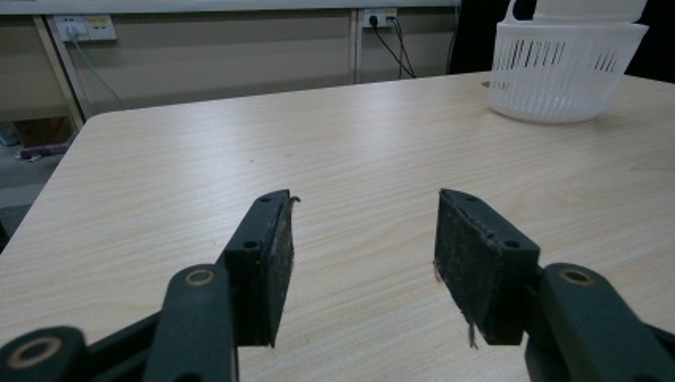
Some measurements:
Please compute the straight-line distance between the surface at (618, 121) and the surface at (147, 257). Give it in mm. 525
Let me know the depth of the surface at (247, 194). Give it in mm. 265
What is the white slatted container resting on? It is resting on the light wood-grain table.
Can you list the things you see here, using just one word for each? Gripper, table, basket, sockets, cables, wall
Between the basket @ (561, 72) and the surface at (247, 194), what's the distance in mm? 351
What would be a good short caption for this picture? Open robot gripper above a tabletop
What is the Euclidean distance between the surface at (233, 91) and the surface at (137, 156) in mm? 1304
